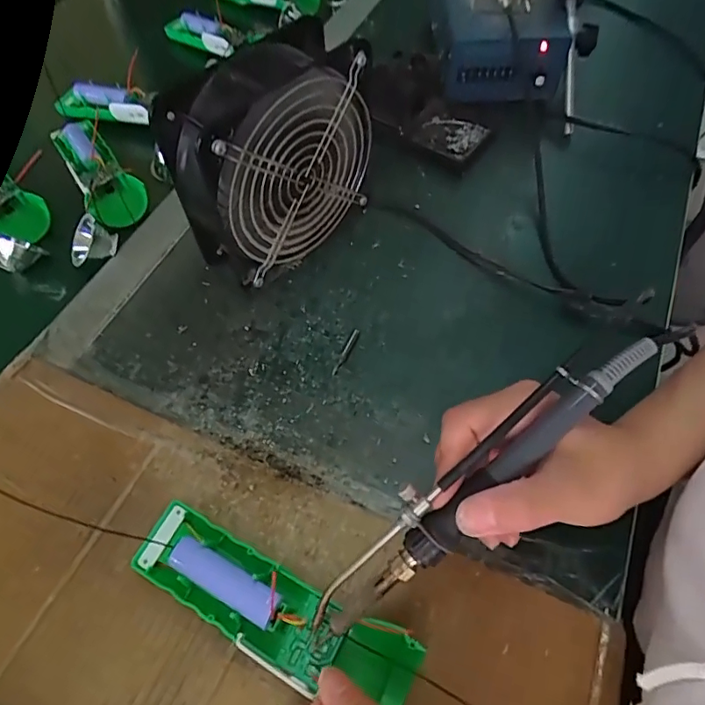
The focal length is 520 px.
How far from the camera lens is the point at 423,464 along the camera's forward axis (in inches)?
13.19

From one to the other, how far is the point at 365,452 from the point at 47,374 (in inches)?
8.76

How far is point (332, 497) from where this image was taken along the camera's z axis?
32.0 cm

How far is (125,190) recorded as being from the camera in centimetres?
42.0

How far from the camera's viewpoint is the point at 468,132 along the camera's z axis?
1.520ft

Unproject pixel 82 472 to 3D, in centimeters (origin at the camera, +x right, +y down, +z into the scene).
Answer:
(-16.8, 7.5, 32.2)

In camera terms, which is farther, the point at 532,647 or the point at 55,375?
the point at 55,375

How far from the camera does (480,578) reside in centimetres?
29.4

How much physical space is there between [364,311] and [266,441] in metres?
0.124

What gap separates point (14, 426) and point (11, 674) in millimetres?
143

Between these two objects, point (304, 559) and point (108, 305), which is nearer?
point (304, 559)

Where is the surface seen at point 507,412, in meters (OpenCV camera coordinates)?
(0.072, 0.028, 0.240)

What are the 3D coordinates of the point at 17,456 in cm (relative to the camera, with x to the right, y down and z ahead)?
(-21.2, 6.6, 32.5)

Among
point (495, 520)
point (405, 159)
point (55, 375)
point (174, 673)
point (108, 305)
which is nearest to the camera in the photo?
point (495, 520)

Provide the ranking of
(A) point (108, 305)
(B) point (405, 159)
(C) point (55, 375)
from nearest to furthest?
(C) point (55, 375) < (A) point (108, 305) < (B) point (405, 159)

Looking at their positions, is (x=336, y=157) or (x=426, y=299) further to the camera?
(x=426, y=299)

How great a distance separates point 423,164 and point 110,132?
28.1 cm

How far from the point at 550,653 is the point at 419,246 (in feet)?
0.953

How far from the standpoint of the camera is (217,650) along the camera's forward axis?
275 millimetres

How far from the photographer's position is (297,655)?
254 mm

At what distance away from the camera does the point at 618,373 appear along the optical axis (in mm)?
235

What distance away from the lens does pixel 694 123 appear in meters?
0.629

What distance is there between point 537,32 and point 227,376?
332 millimetres
